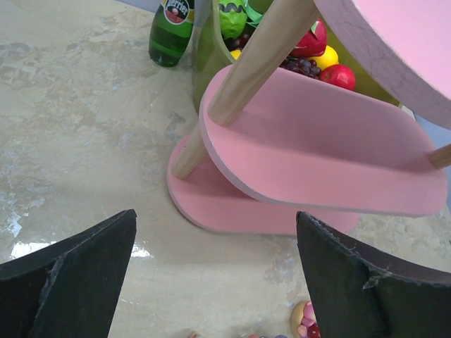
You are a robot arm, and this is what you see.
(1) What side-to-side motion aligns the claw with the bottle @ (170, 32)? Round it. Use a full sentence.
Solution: The lateral shift required before the jaws line up with the bottle @ (170, 32) is 9 centimetres to the left.
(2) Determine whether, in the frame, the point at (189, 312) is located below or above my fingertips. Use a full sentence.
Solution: In the frame, the point at (189, 312) is below the fingertips.
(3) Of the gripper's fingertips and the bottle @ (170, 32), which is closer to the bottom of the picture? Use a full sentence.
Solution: The gripper's fingertips are nearer the bottom of the picture than the bottle @ (170, 32).
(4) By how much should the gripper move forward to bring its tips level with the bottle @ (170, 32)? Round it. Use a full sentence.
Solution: The forward offset of the bottle @ (170, 32) from the gripper's fingertips along the tool axis is 39 centimetres.
